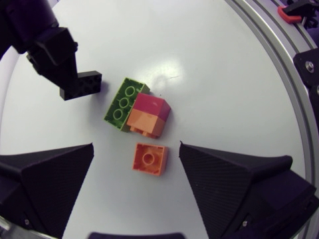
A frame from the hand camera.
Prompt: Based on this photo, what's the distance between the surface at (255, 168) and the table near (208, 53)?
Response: Roughly 0.17 m

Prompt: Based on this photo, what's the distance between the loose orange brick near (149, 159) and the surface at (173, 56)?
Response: Roughly 0.14 m

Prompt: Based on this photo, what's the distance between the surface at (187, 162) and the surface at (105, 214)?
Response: Roughly 0.15 m

